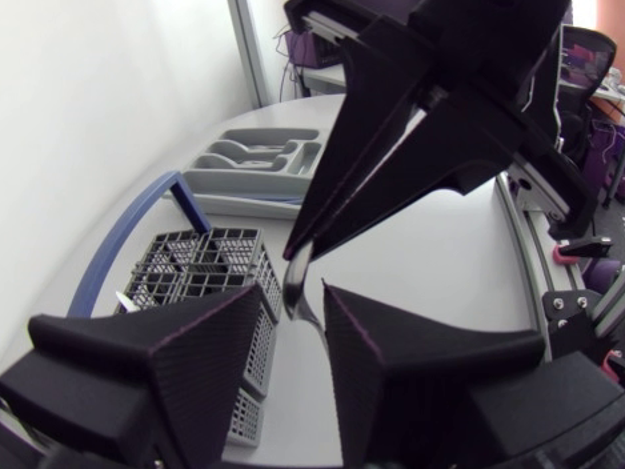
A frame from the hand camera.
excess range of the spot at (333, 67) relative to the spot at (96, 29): 31 inches
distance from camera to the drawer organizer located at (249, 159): 27 inches
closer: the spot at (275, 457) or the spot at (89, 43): the spot at (275, 457)
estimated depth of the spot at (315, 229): 4 inches
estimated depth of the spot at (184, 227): 22 inches
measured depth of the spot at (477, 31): 3 inches
